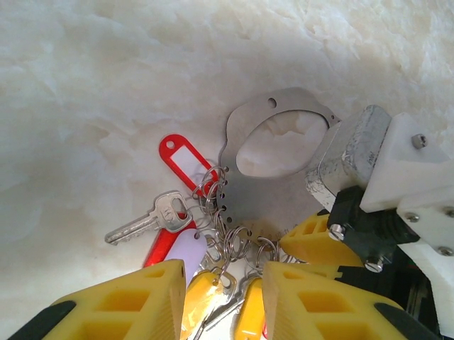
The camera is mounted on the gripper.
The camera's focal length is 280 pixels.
The red tag at (179,154) is roughly 1 in across.
The camera is separated from the silver key at (163,216) by 7 in.
